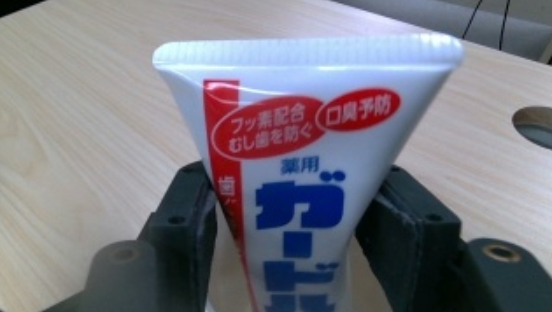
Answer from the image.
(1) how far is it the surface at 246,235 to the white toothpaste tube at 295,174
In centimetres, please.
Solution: 2.0 centimetres.
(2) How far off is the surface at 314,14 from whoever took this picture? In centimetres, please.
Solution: 41.9 centimetres.
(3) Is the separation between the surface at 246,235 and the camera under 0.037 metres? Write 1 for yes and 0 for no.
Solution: 0
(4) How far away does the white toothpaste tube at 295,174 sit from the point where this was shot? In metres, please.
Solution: 0.075 metres.
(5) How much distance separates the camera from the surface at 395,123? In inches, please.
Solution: 2.7 inches.
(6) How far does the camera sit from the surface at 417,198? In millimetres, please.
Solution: 82 millimetres.
